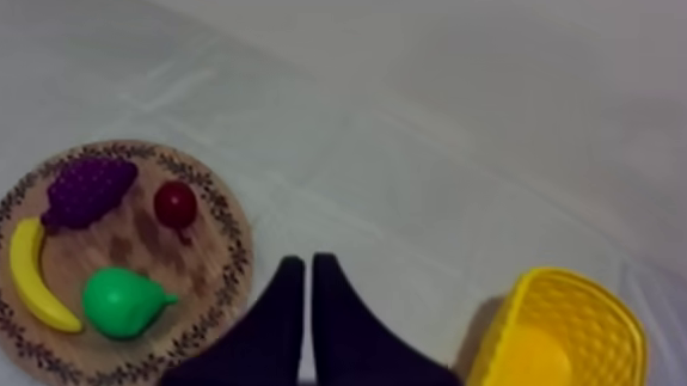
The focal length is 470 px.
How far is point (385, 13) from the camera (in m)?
0.599
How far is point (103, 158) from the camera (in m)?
0.477
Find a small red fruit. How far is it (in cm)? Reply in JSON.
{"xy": [173, 201], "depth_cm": 45.8}
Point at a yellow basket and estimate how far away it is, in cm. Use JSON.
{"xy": [563, 338], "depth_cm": 46.3}
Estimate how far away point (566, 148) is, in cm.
57.4
